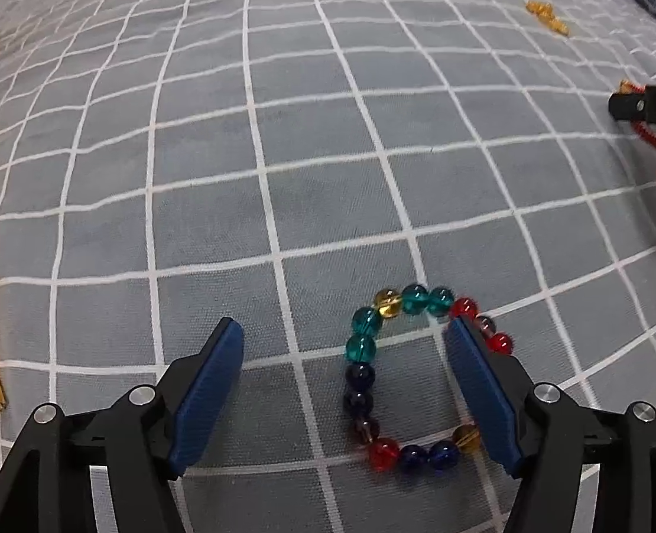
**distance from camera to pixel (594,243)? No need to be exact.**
13 centimeters

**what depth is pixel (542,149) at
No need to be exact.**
15 centimeters

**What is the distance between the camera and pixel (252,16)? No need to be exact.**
19 centimeters

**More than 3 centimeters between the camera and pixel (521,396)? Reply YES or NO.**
YES

